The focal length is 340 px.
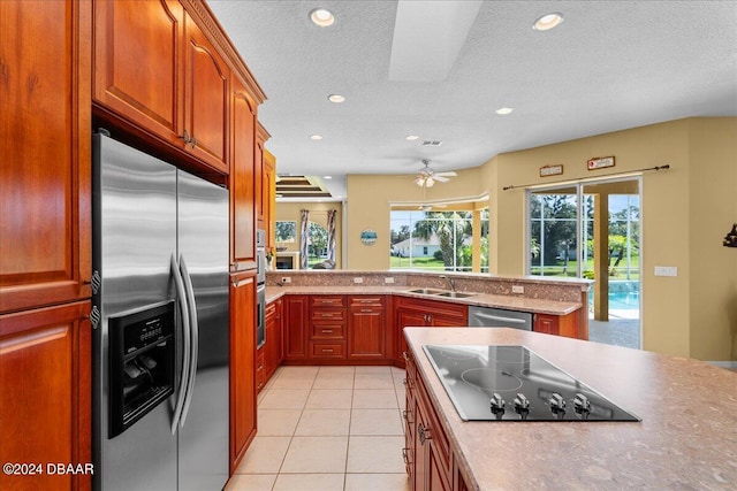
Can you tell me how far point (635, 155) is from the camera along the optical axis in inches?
169

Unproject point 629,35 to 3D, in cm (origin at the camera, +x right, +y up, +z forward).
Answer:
(181, 147, 238)

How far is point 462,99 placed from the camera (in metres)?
3.41

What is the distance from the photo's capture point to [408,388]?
1.89 m

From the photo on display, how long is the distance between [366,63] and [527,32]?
3.84ft

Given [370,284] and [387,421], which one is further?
[370,284]

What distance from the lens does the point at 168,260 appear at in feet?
4.35

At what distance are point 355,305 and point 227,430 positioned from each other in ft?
7.67

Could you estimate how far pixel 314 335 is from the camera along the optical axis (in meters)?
4.13

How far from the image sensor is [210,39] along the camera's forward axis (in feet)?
5.38

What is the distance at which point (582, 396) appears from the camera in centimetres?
104

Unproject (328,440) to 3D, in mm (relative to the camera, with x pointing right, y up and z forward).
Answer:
(-293, -1443, 2516)

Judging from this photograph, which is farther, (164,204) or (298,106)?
(298,106)

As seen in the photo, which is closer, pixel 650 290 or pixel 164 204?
pixel 164 204

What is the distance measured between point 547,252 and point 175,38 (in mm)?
5378

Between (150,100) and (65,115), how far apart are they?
39 centimetres

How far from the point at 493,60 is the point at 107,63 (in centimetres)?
260

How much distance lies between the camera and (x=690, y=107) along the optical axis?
145 inches

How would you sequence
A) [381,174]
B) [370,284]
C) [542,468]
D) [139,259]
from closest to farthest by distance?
[542,468] → [139,259] → [370,284] → [381,174]

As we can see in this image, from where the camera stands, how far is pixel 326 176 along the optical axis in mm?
7180

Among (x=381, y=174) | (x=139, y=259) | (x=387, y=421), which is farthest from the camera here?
(x=381, y=174)

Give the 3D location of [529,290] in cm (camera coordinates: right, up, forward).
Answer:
(171, -48, 363)

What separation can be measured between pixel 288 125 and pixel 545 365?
3798 millimetres
